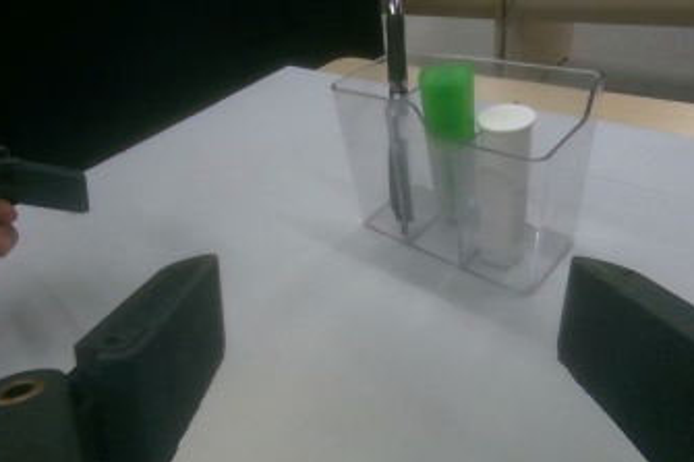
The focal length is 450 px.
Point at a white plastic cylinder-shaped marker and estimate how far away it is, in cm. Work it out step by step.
Pixel: (506, 119)
Edges: (493, 263), (507, 104)
Size in the image = √((507 - 493)² + (263 - 104)²) = 160 px
True size ≈ 8.2 cm
Distance = focal length × true size / size in the image = 450 × 8.2 / 160 = 23.1 cm
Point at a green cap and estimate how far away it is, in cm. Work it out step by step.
Pixel: (446, 77)
Edges: (446, 65), (446, 137)
Size in the image = 137 - 65 = 72 px
True size ≈ 3.4 cm
Distance = focal length × true size / size in the image = 450 × 3.4 / 72 = 21.2 cm
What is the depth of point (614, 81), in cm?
180.8
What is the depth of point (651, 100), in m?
0.417
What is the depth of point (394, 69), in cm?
27.3
